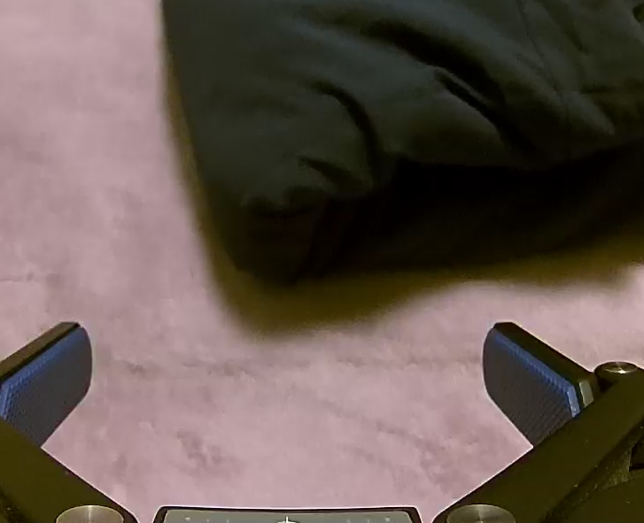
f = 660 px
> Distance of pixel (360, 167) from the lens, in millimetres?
That's 251mm.
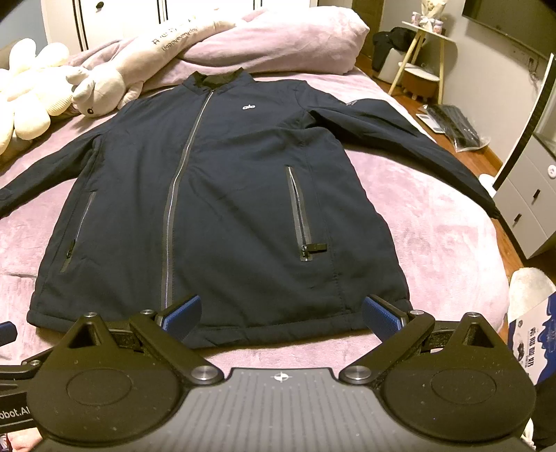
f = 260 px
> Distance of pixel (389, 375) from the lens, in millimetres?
That's 53mm.
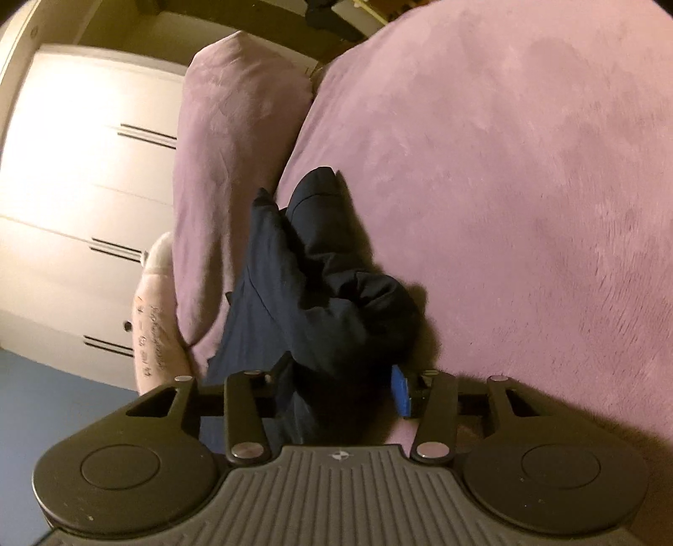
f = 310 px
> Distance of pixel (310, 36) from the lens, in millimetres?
That's 2177mm.
